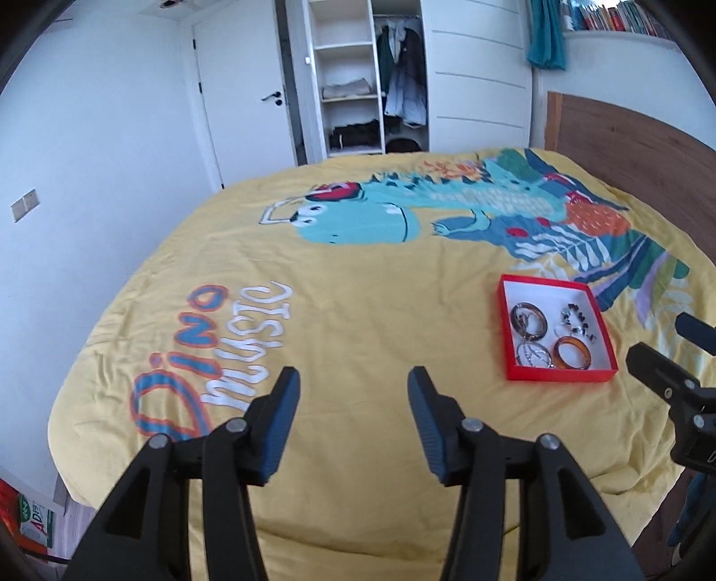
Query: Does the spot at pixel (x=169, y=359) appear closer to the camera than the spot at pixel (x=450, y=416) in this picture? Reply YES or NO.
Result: NO
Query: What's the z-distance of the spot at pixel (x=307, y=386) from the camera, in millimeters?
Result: 369 mm
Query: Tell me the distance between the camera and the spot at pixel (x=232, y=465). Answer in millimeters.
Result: 58 mm
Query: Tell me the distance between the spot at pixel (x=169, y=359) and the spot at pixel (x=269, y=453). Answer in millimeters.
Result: 463 mm
